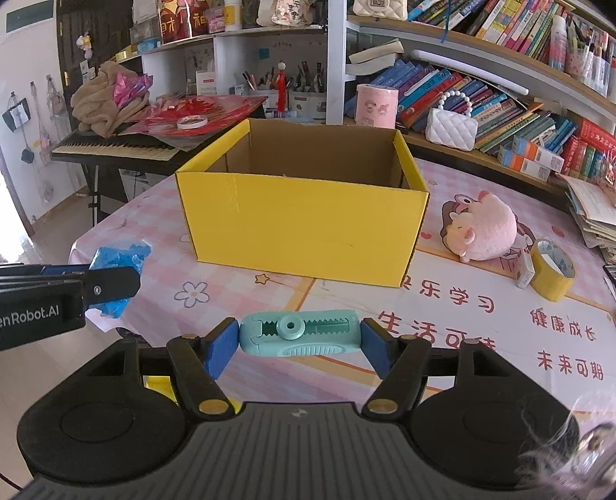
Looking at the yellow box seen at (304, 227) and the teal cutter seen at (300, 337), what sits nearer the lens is the teal cutter.
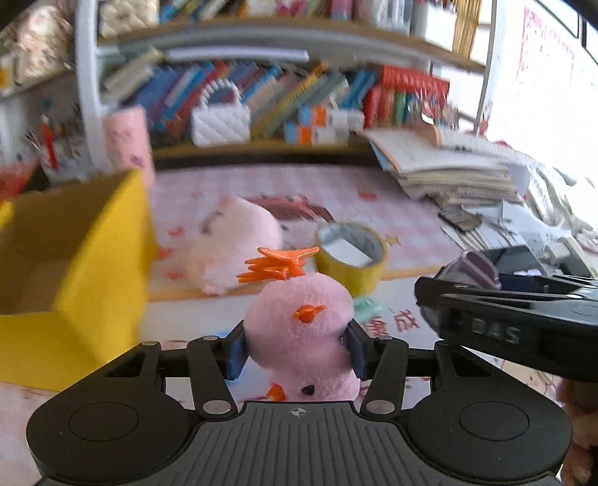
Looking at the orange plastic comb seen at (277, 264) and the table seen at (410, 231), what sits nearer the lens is the orange plastic comb.
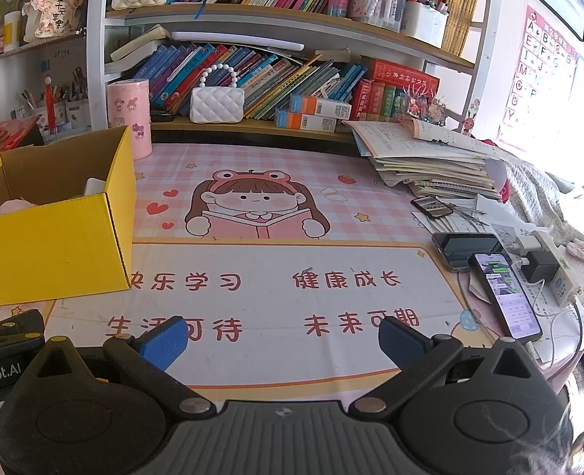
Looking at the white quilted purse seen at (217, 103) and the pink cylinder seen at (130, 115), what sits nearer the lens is the pink cylinder.
